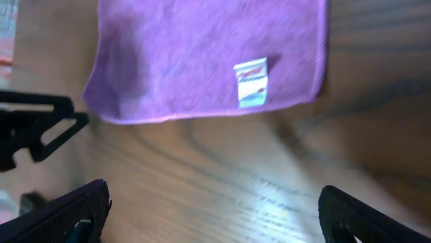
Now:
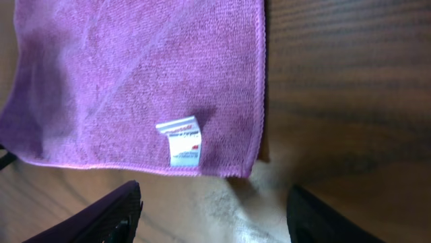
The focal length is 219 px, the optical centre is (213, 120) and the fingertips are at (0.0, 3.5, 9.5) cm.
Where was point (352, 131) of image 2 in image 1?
[408, 59]
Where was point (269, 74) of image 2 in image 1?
[331, 22]
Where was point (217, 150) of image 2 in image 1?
[282, 89]
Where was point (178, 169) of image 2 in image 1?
[246, 108]
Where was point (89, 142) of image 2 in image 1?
[165, 96]
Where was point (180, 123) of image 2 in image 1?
[253, 65]
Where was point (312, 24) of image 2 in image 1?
out of view
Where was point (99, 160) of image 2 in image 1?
[172, 112]
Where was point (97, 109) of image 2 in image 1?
[172, 70]
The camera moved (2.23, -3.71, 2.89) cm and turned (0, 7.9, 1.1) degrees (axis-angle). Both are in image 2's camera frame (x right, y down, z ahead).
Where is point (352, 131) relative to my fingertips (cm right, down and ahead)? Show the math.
Same point in image 1: (408, 59)
Lens distortion: small
With the camera's turn undone = (408, 59) rotated by (0, -7.9, -1.1) degrees = (358, 62)
Shift in y = 62 - 131 = -69 px
Pixels from centre = 62 - 120 = -58 px
Depth = (focal length · move down - pixels from centre · move ahead) / shift = (219 · (-3.71) - (-58) · 2.89) / (-69) = (-812.49 - (-167.62)) / (-69) = -644.87 / (-69) = 9.3 cm
Right of the camera = (x - centre x) · depth / focal length = (352 - 213) · 9.3 / 219 = 5.9 cm
Down from the camera = (y - centre y) · depth / focal length = (131 - 120) · 9.3 / 219 = 0.5 cm
Offset = (right, down, depth) - fingertips = (5.9, 0.5, 9.3) - (0.0, 3.5, 9.5) = (5.9, -3.0, -0.2) cm
Would closing now pinch that exact spot? no
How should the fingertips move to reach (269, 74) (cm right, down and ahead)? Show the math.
Same point in image 1: (331, 22)
Lens distortion: small
With the camera's turn undone = (331, 22) rotated by (0, -7.9, -1.1) degrees = (293, 26)
Shift in y = 26 - 74 = -48 px
Pixels from centre = 26 - 120 = -94 px
Depth = (focal length · move down - pixels from centre · move ahead) / shift = (219 · (-3.71) - (-94) · 2.89) / (-48) = (-812.49 - (-271.66)) / (-48) = -540.83 / (-48) = 11.3 cm
Right of the camera = (x - centre x) · depth / focal length = (269 - 213) · 11.3 / 219 = 2.9 cm
Down from the camera = (y - centre y) · depth / focal length = (74 - 120) · 11.3 / 219 = -2.4 cm
Offset = (right, down, depth) - fingertips = (2.9, -2.4, 11.3) - (0.0, 3.5, 9.5) = (2.9, -5.9, 1.8) cm
Would closing now pinch that exact spot? no
